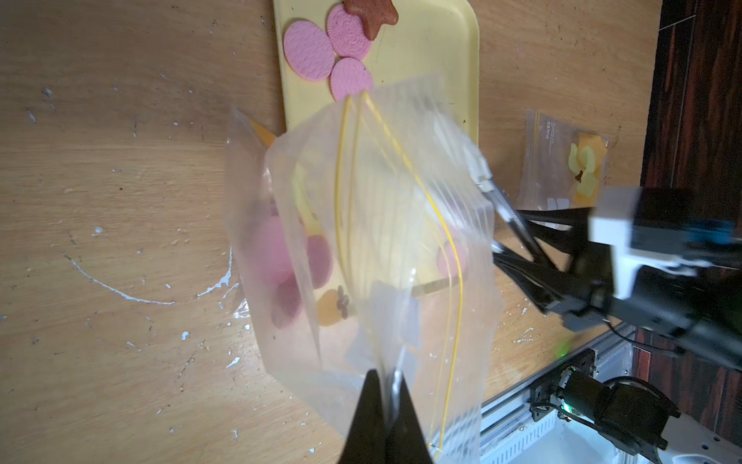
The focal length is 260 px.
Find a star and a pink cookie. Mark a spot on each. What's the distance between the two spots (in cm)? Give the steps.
Star: pixel (387, 16), depth ≈ 24.8 cm
Pink cookie: pixel (307, 47), depth ≈ 22.7 cm
Gap across the image ≈ 8.2 cm
Depth gap = 24.8 − 22.7 = 2.1 cm
Total distance = √(gap across the image² + depth gap²) = √(8.2² + 2.1²) = 8.5 cm
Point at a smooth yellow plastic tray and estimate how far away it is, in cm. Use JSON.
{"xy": [431, 44], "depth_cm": 28.7}
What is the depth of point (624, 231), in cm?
17.7
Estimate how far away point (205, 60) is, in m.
0.20
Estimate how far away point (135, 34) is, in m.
0.18
